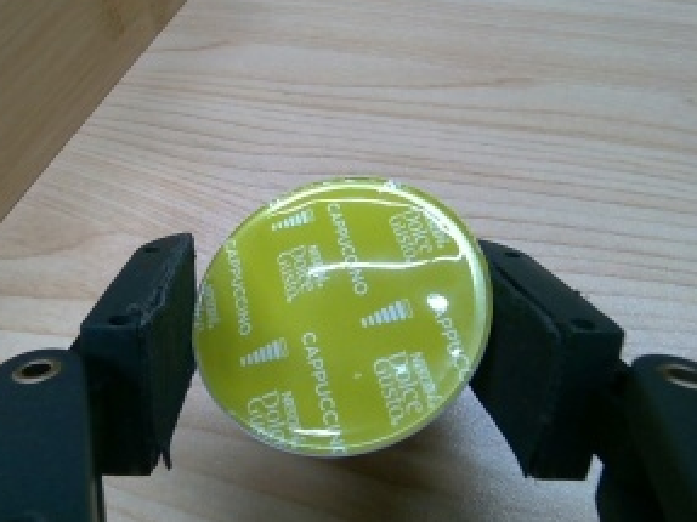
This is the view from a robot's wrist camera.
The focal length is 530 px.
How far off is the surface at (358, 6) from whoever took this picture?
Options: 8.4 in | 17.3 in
8.4 in
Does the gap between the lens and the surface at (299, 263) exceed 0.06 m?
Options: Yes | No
Yes
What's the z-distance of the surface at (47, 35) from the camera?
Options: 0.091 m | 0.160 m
0.160 m
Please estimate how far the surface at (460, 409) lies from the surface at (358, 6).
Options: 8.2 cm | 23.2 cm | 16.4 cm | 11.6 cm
16.4 cm
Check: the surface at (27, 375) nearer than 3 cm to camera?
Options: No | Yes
No
